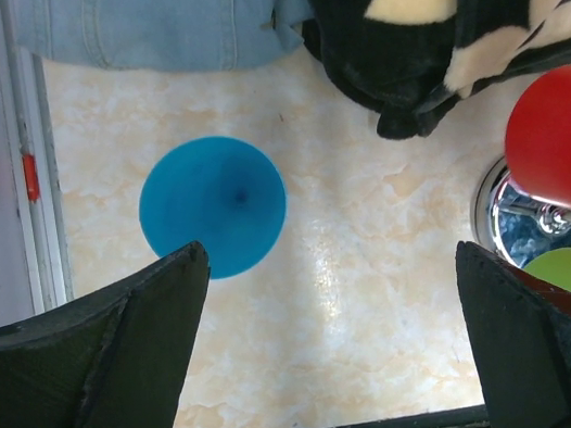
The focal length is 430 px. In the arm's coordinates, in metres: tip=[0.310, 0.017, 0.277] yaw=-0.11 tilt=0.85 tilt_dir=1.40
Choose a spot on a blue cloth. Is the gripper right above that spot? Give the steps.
Blue cloth: pixel (159, 3)
Spot straight below the gripper: (317, 214)
Gap right in the image ≈ -0.133 m
Gap up in the image ≈ 0.182 m
Image right, in the arm's axes = (cos(yaw), sin(yaw)) = (cos(-0.11), sin(-0.11)) = (0.994, -0.110)
Image up, in the arm's axes = (-sin(yaw), cos(yaw)) = (0.110, 0.994)
Move = gap right × image right + gap up × image up = -0.133 × (0.994, -0.110) + 0.182 × (0.110, 0.994) = (-0.112, 0.196) m
Goal = tip + move = (0.310, 0.017) + (-0.112, 0.196) = (0.198, 0.213) m
Length of the move = √((-0.112)² + 0.196²) = 0.226 m
Lined up (within 0.02 m)? 0.226 ≥ 0.02, so no
